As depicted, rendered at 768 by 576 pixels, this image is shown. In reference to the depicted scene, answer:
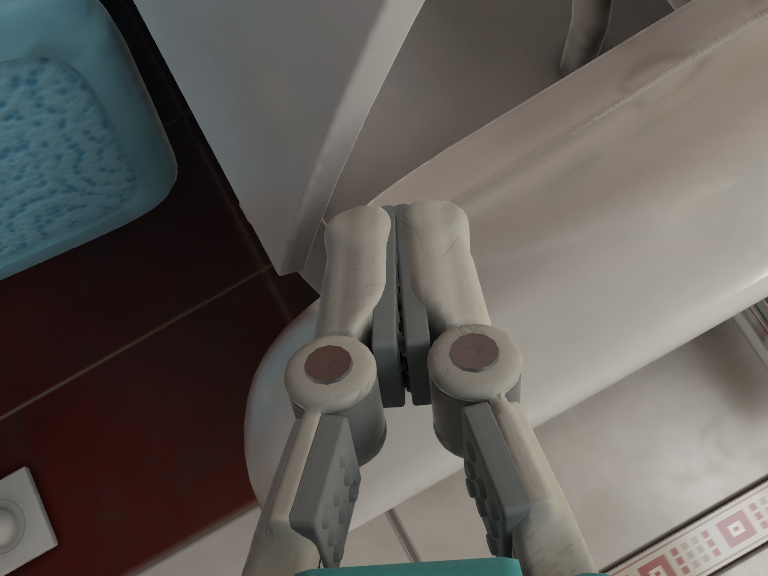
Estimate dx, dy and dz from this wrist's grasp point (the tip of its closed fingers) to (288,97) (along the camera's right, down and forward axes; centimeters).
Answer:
(-3.8, -6.8, 13.4)

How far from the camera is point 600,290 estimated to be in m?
0.180

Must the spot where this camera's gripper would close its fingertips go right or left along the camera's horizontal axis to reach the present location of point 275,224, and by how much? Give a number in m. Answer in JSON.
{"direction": "left", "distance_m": 0.052}

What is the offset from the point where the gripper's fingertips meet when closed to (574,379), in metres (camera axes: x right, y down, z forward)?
(0.046, 0.026, 0.058)

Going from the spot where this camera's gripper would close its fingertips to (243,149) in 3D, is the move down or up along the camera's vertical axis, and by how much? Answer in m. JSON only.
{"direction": "up", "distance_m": 0.060}

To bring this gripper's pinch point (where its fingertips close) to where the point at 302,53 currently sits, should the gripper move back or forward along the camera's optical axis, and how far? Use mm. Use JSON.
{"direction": "forward", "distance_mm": 115}

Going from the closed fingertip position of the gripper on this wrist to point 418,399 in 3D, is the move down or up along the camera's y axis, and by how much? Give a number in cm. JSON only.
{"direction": "down", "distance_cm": 1.9}

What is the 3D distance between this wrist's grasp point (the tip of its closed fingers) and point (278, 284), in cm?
58.9

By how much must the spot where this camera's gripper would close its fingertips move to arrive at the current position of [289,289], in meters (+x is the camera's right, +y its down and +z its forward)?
(-0.098, 0.004, 0.576)

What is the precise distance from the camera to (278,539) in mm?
80

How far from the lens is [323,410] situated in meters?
0.091

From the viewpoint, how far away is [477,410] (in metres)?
0.088

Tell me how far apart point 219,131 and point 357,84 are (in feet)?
0.443

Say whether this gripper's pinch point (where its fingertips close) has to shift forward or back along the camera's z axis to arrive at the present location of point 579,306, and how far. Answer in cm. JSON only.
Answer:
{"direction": "forward", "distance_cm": 6.1}

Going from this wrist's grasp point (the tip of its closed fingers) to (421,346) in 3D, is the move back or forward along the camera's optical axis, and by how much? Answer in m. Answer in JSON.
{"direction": "back", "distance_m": 0.022}

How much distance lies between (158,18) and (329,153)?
0.540 ft

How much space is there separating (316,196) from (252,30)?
0.067m

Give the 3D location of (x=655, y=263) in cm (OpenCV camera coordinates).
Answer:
(7.0, -0.6, 17.9)

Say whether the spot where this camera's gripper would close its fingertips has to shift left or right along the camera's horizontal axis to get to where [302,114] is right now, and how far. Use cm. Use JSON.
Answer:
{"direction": "left", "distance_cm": 3.2}

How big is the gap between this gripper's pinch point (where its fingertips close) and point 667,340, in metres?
0.091
